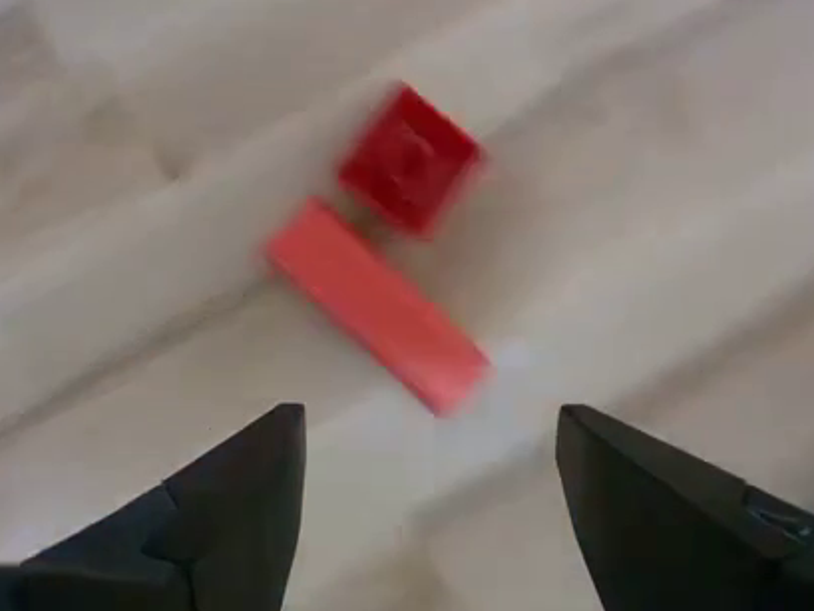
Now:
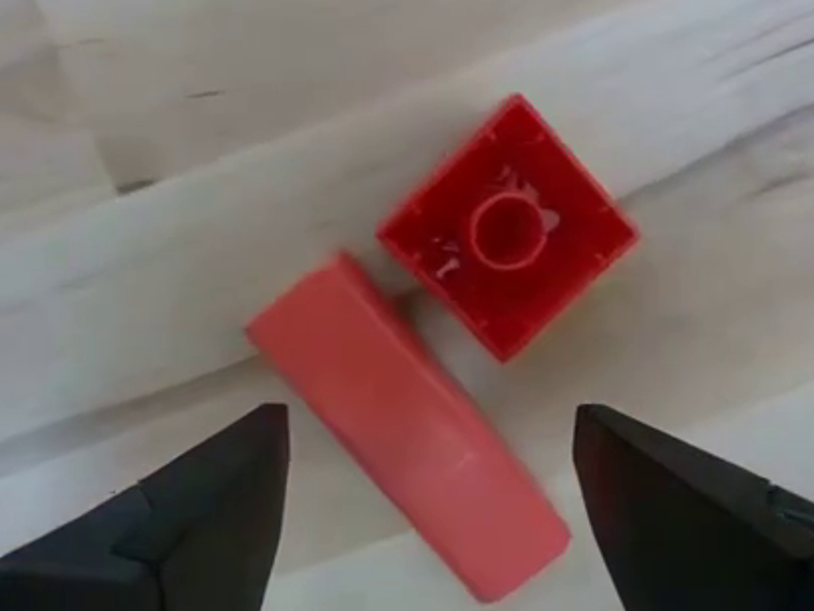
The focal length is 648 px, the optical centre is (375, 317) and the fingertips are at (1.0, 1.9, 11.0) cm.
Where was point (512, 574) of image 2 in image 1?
[454, 396]
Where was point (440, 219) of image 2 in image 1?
[371, 162]
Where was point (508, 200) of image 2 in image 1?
[409, 145]
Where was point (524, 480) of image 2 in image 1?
[452, 330]
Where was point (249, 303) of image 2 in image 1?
[260, 237]
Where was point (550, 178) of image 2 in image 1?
[430, 129]
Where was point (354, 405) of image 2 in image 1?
[337, 289]
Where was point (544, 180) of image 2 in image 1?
[427, 130]
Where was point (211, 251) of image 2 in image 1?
[232, 209]
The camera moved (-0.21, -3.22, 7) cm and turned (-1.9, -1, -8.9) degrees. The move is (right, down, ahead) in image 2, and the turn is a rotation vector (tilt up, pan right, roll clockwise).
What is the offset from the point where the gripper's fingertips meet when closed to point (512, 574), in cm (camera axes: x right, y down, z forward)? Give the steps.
Same point in image 1: (454, 396)
Lens distortion: small
With the camera's turn undone = (454, 396) rotated by (1.9, 1, 8.9) degrees = (454, 387)
Shift in y = 387 − 574 = -187 px
Pixels from centre = 387 − 317 = 70 px
Depth = (focal length × move down − pixels from centre × move ahead) / shift = (648 × (-3.22) − 70 × 7) / (-187) = (-2086.56 − 490) / (-187) = -2576.56 / (-187) = 13.8 cm
Right of the camera = (x − centre x) × depth / focal length = (512 − 375) × 13.8 / 648 = 2.9 cm
Down from the camera = (y − centre y) × depth / focal length = (574 − 317) × 13.8 / 648 = 5.5 cm
Offset = (right, down, depth) − fingertips = (2.9, 5.5, 13.8) − (1.0, 1.9, 11.0) = (1.9, 3.6, 2.8) cm
If I closed now, would that point be between the fingertips? no
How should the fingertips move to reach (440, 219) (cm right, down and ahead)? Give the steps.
Same point in image 1: (371, 162)
Lens distortion: small
With the camera's turn undone = (371, 162) rotated by (1.9, 1, 8.9) degrees = (408, 141)
Shift in y = 141 − 219 = -78 px
Pixels from centre = 141 − 317 = -176 px
Depth = (focal length × move down − pixels from centre × move ahead) / shift = (648 × (-3.22) − (-176) × 7) / (-78) = (-2086.56 − (-1232)) / (-78) = -854.56 / (-78) = 11.0 cm
Right of the camera = (x − centre x) × depth / focal length = (440 − 375) × 11.0 / 648 = 1.1 cm
Down from the camera = (y − centre y) × depth / focal length = (219 − 317) × 11.0 / 648 = -1.7 cm
Offset = (right, down, depth) − fingertips = (1.1, -1.7, 11.0) − (1.0, 1.9, 11.0) = (0.1, -3.6, 0.0) cm
If I closed now, would that point be between the fingertips? no
